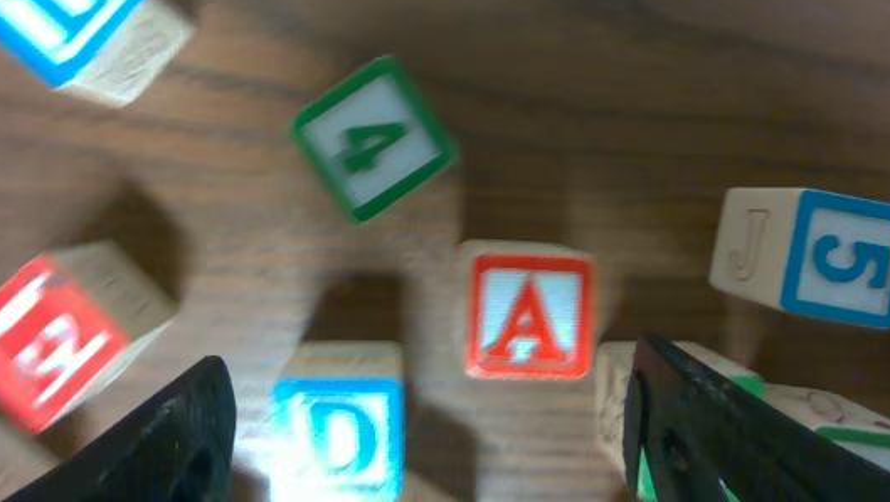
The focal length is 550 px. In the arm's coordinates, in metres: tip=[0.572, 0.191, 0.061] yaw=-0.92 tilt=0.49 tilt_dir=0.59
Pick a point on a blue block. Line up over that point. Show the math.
Blue block: pixel (349, 408)
Spot straight below the gripper: (410, 328)
Error right in the picture ≈ -0.015 m
Error up in the picture ≈ -0.013 m
Picture right, in the arm's axes = (cos(yaw), sin(yaw)) = (cos(-0.92), sin(-0.92)) = (0.606, -0.796)
Picture up, in the arm's axes = (-sin(yaw), cos(yaw)) = (0.796, 0.606)
Move = error right · picture right + error up · picture up = -0.015 · (0.606, -0.796) + (-0.013) · (0.796, 0.606) = (-0.019, 0.004) m
New position = tip + move = (0.572, 0.191) + (-0.019, 0.004) = (0.553, 0.195) m
Distance to move = √((-0.019)² + 0.004²) = 0.019 m
Lined up before moving (within 0.02 m)? 0.019 < 0.02, so yes
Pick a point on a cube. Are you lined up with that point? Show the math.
Cube: pixel (813, 248)
Spot straight below the gripper: (410, 328)
Error right in the picture ≈ 0.097 m
Error up in the picture ≈ 0.024 m
Picture right, in the arm's axes = (cos(yaw), sin(yaw)) = (cos(-0.92), sin(-0.92)) = (0.606, -0.796)
Picture up, in the arm's axes = (-sin(yaw), cos(yaw)) = (0.796, 0.606)
Move = error right · picture right + error up · picture up = 0.097 · (0.606, -0.796) + 0.024 · (0.796, 0.606) = (0.078, -0.063) m
New position = tip + move = (0.572, 0.191) + (0.078, -0.063) = (0.650, 0.128) m
Distance to move = √(0.078² + (-0.063)²) = 0.100 m
Lined up (within 0.02 m)? 0.100 ≥ 0.02, so no
